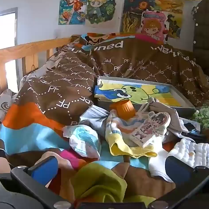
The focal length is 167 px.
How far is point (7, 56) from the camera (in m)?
0.492
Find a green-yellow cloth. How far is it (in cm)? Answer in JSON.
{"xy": [98, 183], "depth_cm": 22.6}
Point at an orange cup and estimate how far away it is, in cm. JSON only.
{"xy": [125, 108], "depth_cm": 41.2}
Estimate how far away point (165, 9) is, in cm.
116.9
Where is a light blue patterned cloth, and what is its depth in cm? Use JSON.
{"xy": [83, 140], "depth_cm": 31.6}
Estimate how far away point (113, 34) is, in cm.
124.4
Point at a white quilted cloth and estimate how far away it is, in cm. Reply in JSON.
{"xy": [195, 153], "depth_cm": 34.6}
